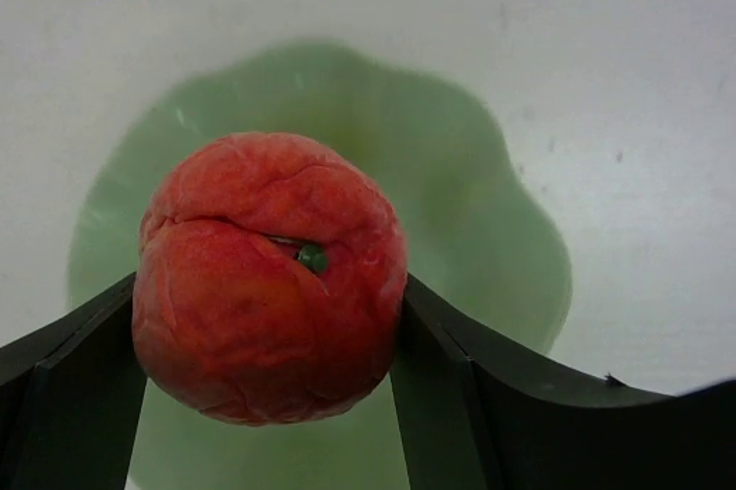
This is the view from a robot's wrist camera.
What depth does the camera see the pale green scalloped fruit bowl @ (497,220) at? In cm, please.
Maybe 23.0 cm.
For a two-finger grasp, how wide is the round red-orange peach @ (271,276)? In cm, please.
Probably around 5.5 cm.
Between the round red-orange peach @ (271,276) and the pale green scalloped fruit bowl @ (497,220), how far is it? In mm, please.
Best guess: 155 mm.
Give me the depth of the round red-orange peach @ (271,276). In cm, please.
Depth: 10.4 cm.
